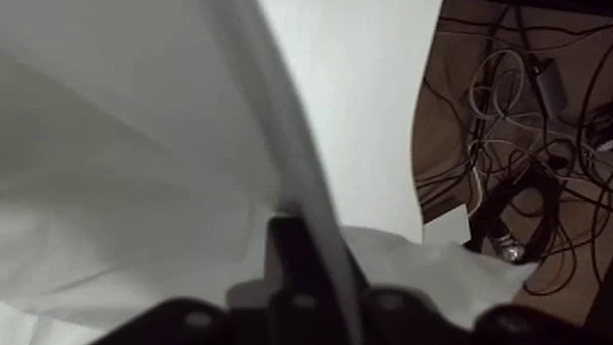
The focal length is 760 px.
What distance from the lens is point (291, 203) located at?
0.17 metres

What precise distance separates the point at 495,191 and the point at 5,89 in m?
1.35

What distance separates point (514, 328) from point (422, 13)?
241 millimetres

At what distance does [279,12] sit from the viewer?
0.31 metres

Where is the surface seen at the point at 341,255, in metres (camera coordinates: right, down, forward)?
(0.006, 0.016, 0.148)

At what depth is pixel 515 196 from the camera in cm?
154.2

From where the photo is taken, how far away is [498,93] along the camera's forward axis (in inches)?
57.09

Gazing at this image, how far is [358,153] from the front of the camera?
1.181ft

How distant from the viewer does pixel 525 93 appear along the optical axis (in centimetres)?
147.1

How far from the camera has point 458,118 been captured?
1.44 m

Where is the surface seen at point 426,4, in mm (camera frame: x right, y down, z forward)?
(50, -73, 347)

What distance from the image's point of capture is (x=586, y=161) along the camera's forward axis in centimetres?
156.6

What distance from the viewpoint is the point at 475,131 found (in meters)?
1.46

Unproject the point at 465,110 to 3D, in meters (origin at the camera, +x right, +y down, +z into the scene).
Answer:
(0.276, -0.111, 1.436)
